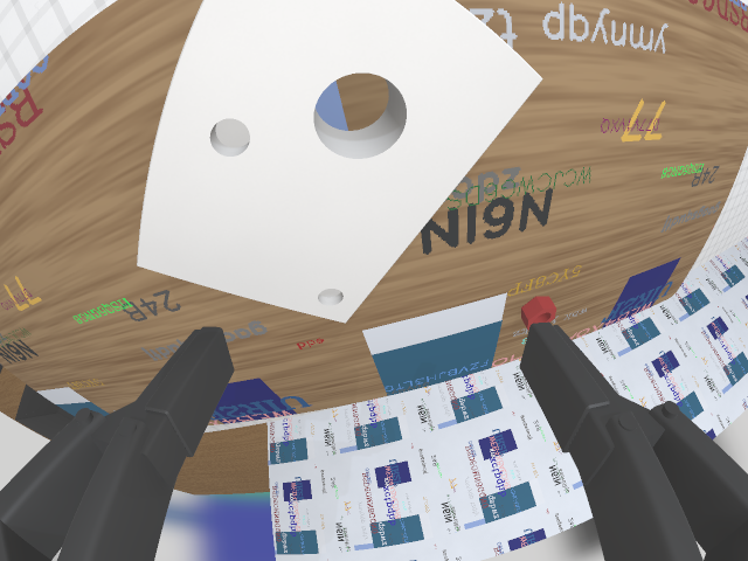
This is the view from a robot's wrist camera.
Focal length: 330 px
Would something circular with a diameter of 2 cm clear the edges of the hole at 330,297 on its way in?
no
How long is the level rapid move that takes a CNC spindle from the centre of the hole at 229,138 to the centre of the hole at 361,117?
3 cm
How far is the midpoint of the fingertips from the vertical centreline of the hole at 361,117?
6 cm
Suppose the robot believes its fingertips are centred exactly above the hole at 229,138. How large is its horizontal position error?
6 cm
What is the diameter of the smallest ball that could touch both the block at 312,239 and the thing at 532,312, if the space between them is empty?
11 cm
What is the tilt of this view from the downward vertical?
47°
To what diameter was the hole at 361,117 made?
2 cm
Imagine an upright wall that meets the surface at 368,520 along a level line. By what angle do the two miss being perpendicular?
90°
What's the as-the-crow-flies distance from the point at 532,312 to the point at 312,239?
14 cm
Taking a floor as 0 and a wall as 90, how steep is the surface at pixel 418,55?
0°
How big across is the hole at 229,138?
1 cm
